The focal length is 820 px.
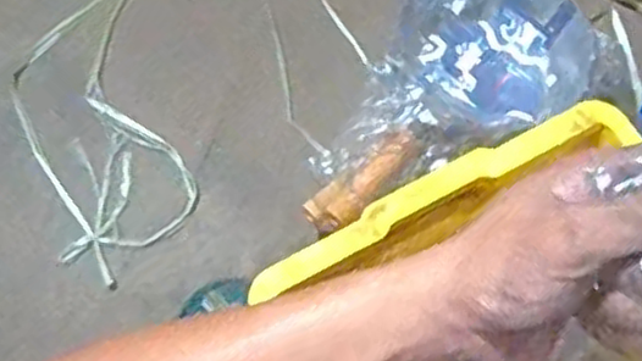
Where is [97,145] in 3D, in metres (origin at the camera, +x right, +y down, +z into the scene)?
(-0.287, -0.044, 1.030)

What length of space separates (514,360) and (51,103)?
0.82 metres

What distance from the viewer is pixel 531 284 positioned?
0.33 metres

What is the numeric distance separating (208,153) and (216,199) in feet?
0.21

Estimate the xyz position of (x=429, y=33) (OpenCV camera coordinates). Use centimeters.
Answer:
(13.5, -18.7, 103.5)

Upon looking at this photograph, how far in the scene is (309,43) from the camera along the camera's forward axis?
1101mm

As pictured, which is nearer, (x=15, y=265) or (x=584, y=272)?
(x=584, y=272)

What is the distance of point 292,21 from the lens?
109.7cm

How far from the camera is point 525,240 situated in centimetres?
33.6

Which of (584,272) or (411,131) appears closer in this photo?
(584,272)

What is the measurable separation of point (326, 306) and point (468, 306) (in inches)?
2.56

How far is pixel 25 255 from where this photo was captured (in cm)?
101.0

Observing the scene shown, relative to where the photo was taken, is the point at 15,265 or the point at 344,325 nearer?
the point at 344,325

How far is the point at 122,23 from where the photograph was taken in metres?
1.08

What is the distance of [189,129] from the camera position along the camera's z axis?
1.04 metres

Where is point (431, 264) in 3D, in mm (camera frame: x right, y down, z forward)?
(47, 35, 364)

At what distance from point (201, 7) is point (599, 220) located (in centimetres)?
85.6

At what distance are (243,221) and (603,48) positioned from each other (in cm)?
47.7

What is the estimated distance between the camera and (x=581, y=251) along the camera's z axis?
1.070 ft

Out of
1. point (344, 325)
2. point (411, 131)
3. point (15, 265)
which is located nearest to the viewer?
point (344, 325)

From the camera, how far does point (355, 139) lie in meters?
0.89

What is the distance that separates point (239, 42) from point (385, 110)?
0.29 meters

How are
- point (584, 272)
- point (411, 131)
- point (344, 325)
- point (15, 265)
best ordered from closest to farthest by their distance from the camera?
1. point (584, 272)
2. point (344, 325)
3. point (411, 131)
4. point (15, 265)
